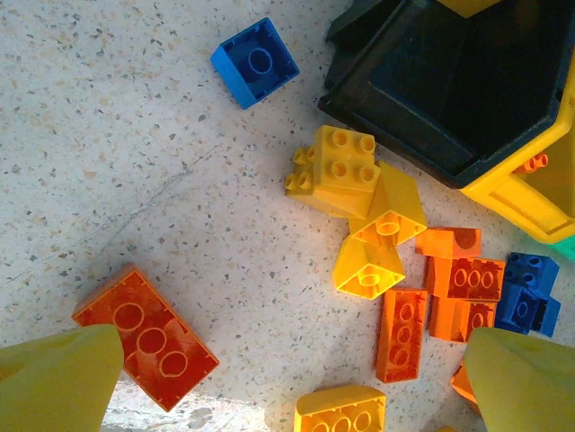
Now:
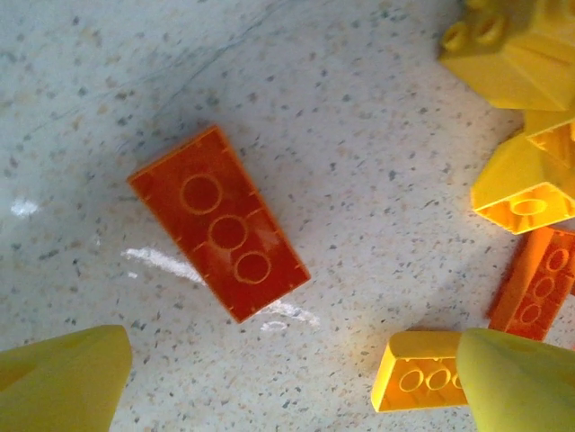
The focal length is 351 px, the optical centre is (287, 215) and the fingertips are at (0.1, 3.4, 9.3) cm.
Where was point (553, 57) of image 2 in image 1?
[344, 192]
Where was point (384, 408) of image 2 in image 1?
out of view
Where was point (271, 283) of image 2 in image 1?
[190, 373]
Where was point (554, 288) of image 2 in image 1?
[412, 333]
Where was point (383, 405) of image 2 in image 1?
out of view
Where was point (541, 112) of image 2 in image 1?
[354, 220]
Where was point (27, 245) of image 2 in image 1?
out of view
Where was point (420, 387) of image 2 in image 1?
out of view
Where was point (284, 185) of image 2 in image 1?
[192, 296]
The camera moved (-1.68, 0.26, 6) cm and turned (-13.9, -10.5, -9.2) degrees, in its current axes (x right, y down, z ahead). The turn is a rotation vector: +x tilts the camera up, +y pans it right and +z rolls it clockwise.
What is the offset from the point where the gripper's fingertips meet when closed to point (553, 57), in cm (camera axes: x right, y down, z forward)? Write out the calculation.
Same point in image 1: (344, 192)
Lens distortion: small
With the camera's turn undone = (344, 192) rotated by (13.9, 10.5, 9.2) degrees = (428, 116)
Parallax in x = 428 - 553 = -125 px
Pixels from centre = 428 - 287 = 141 px
Depth = (focal length * move right - pixels from centre * move ahead) / parallax = (351 * (-1.68) - 141 * 6) / (-125) = (-589.68 - 846) / (-125) = -1435.68 / (-125) = 11.5 cm
Right of the camera = (x - centre x) * depth / focal length = (553 - 287) * 11.5 / 351 = 8.7 cm
Down from the camera = (y - centre y) * depth / focal length = (57 - 215) * 11.5 / 351 = -5.2 cm
From the fingertips = (right, down, depth) - fingertips = (8.7, -5.2, 11.5) - (0.1, 3.4, 9.3) = (8.6, -8.6, 2.2) cm
Would the fingertips close on that exact spot? no
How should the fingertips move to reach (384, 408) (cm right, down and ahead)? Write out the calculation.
Same point in image 1: out of view, so can't triangulate
Depth: about 16.3 cm
Right of the camera = (x - centre x) * depth / focal length = (384 - 287) * 16.3 / 351 = 4.5 cm
Down from the camera = (y - centre y) * depth / focal length = (408 - 215) * 16.3 / 351 = 9.0 cm
From the fingertips = (right, down, depth) - fingertips = (4.5, 9.0, 16.3) - (0.1, 3.4, 9.3) = (4.4, 5.6, 7.0) cm
Would the fingertips close on that exact spot? no
